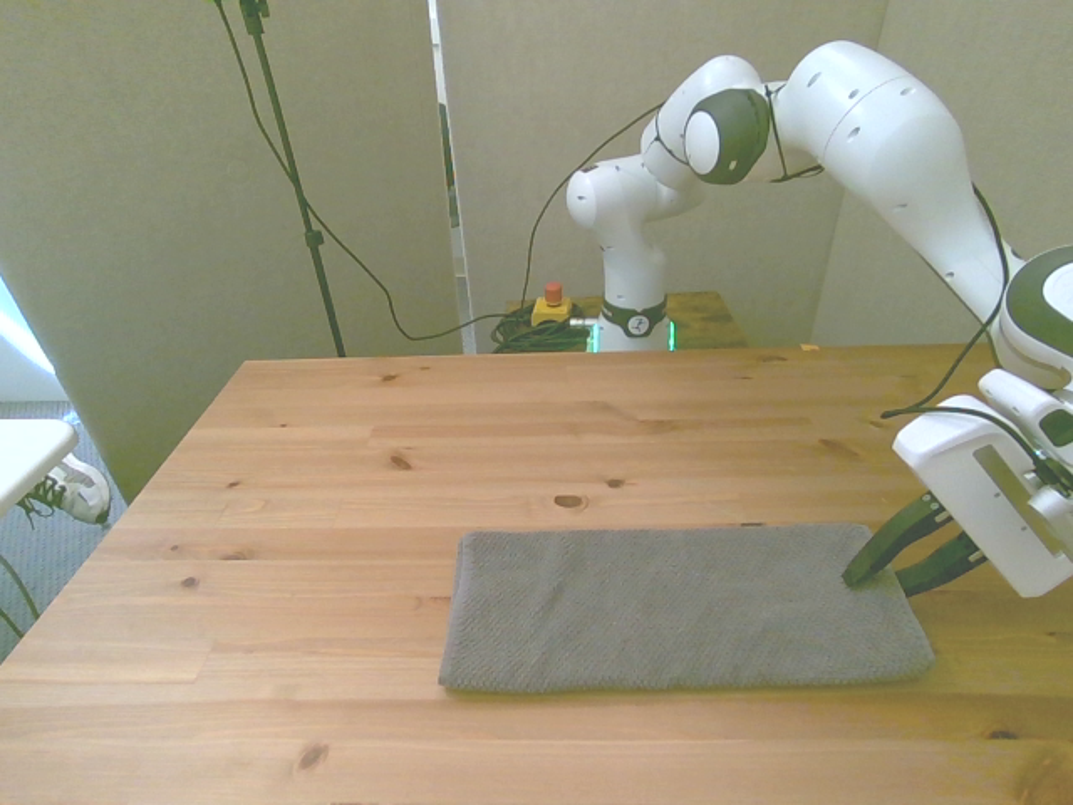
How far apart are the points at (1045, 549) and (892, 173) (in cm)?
35.5
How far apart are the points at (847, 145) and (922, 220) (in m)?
0.107
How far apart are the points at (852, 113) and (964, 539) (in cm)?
40.7
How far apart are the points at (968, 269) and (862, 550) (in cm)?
31.4
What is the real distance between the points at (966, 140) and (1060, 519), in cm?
35.1
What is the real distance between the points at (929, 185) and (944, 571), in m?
0.357
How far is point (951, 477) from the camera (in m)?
0.499
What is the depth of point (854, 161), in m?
0.638
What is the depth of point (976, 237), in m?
0.646
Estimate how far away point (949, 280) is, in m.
0.663
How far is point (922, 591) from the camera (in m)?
0.553
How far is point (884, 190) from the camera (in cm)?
63.2
